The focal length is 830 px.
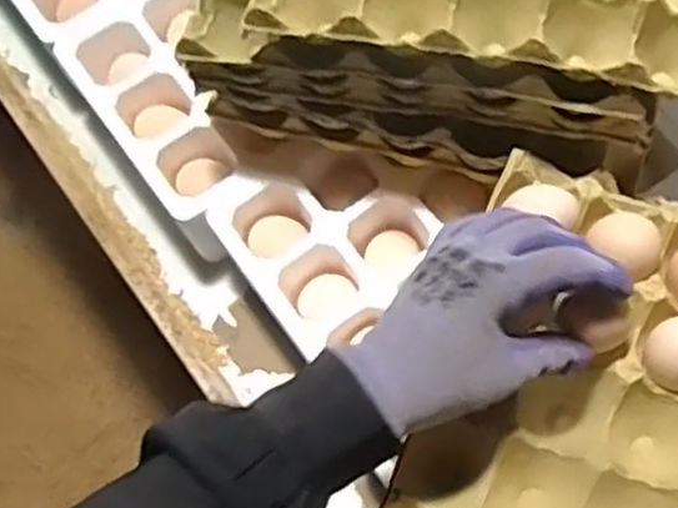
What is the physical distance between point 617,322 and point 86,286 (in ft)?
4.48

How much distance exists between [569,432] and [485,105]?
0.20 meters

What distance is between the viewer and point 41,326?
5.351 feet

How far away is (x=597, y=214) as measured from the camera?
464 mm

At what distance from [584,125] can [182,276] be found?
331 mm

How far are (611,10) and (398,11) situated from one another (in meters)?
0.12

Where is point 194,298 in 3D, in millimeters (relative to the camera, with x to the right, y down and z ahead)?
(-108, 38, 659)

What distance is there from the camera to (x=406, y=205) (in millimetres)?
585

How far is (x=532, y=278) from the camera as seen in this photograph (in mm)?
367

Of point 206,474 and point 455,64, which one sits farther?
point 455,64

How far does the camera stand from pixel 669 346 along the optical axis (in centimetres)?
42.1

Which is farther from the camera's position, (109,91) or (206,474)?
(109,91)

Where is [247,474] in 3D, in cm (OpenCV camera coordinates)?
(-3.7, 9.4, 34.6)

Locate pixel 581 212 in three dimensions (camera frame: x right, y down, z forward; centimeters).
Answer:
(13.7, -2.2, 46.5)

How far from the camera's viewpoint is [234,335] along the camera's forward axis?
638 mm

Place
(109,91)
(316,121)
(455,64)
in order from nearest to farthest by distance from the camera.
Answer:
(455,64) → (316,121) → (109,91)

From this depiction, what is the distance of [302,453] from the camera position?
0.35 meters

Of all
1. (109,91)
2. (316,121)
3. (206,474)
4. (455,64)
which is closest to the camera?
(206,474)

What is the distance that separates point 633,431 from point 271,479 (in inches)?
8.10

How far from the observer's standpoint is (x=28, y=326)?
5.363ft

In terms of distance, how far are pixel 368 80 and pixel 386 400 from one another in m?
0.22

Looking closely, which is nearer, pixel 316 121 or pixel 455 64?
pixel 455 64

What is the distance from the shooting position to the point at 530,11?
480 mm
